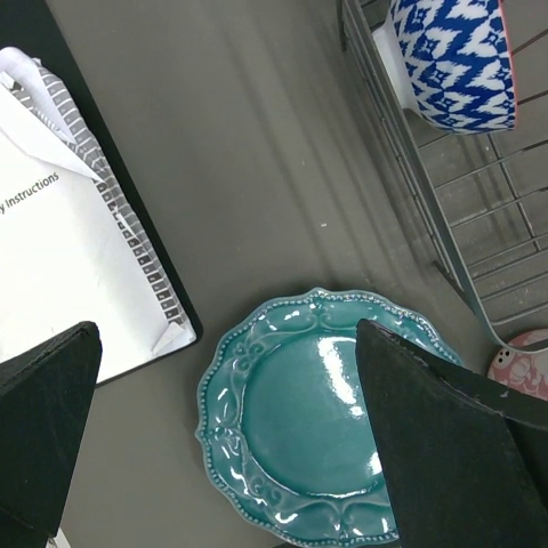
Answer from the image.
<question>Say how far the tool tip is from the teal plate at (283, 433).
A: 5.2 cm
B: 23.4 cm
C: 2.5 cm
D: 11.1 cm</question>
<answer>B</answer>
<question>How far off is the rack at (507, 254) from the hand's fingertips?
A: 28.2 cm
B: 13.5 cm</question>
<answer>A</answer>
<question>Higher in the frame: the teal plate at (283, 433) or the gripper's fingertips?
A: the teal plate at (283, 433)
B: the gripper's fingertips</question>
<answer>B</answer>
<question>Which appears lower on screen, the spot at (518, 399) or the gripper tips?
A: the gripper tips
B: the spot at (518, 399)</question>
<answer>B</answer>
